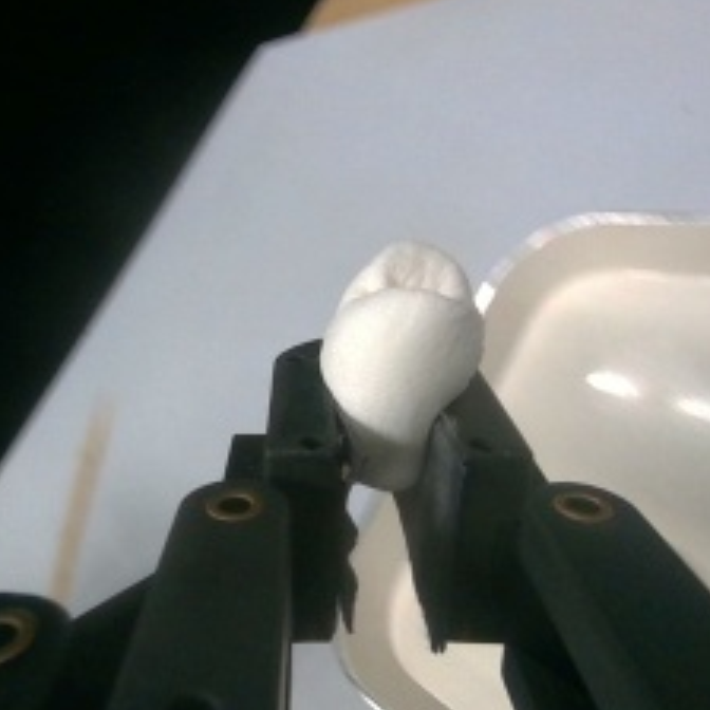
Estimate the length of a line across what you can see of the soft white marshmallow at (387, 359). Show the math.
True size ≈ 1.9 cm
Edge pixels: (329, 328), (455, 396)
Size in the image = √((455 - 329)² + (396 - 328)²) = 143 px
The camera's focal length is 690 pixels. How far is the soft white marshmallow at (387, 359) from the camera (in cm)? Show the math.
Distance from the camera = focal length · true size / size in the image = 690 · 1.9 / 143 = 9.2 cm
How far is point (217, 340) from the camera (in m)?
0.352
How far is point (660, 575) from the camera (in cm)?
6.1
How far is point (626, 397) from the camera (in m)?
0.187
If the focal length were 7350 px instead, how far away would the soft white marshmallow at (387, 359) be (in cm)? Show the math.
Distance from the camera = focal length · true size / size in the image = 7350 · 1.9 / 143 = 97.7 cm
